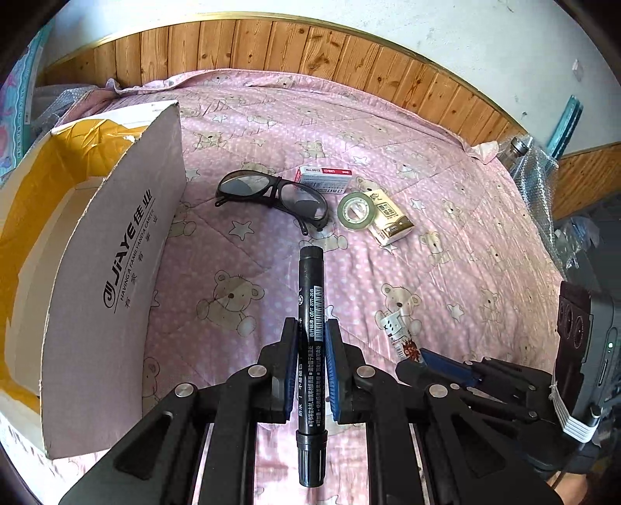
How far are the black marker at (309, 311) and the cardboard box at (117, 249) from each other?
0.139 m
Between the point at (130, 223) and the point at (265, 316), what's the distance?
0.142 m
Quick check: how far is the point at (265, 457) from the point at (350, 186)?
0.349 m
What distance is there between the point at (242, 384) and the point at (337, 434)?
0.147 m
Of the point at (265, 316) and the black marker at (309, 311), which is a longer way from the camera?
the point at (265, 316)
